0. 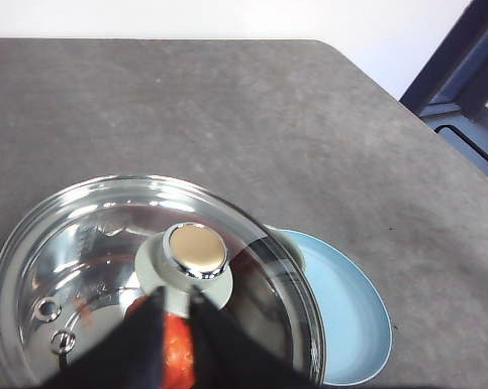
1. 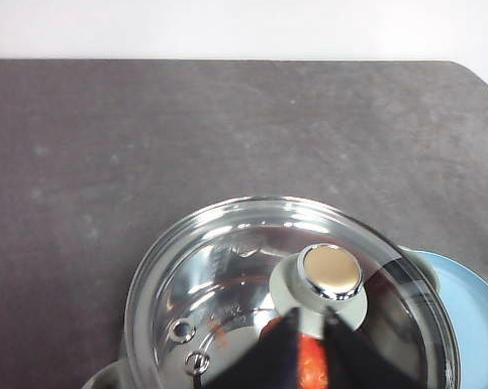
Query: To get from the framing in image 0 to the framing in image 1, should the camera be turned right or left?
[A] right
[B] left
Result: B
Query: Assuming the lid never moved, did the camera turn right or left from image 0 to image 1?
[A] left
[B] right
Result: A
